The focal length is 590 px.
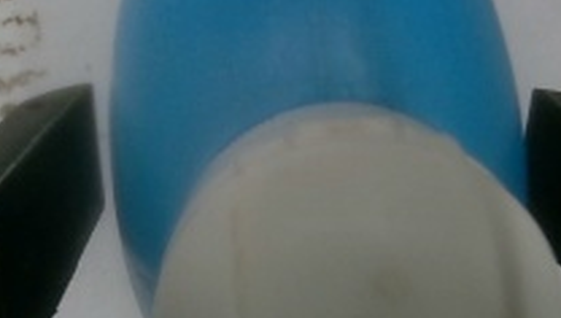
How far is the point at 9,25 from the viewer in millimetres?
219

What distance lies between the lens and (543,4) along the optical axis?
22.6 centimetres

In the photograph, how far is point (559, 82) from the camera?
23.5 cm

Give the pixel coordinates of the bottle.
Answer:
(314,6)

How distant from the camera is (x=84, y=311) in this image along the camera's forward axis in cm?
25.4

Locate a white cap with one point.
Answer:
(354, 276)

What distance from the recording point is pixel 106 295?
25.2 centimetres

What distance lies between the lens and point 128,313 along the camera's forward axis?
0.26 meters

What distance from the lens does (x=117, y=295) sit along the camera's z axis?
0.25 metres

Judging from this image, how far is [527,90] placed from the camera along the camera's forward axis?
9.25 inches
